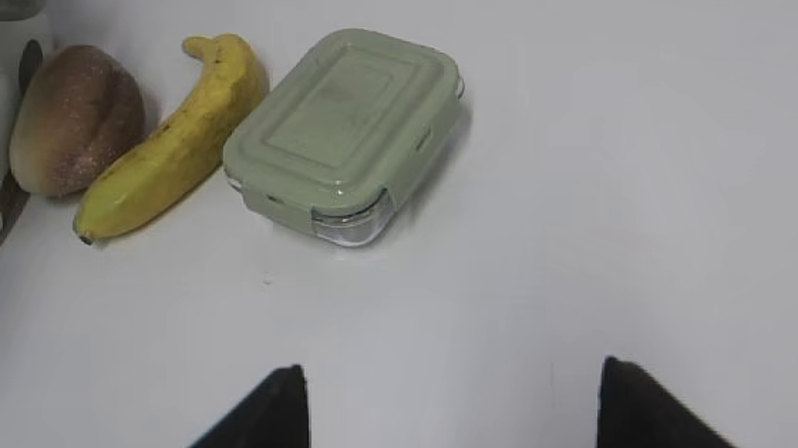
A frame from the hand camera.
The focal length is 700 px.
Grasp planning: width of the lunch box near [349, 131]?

Approx. 14.3 cm

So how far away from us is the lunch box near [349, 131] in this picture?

Approx. 39.2 cm

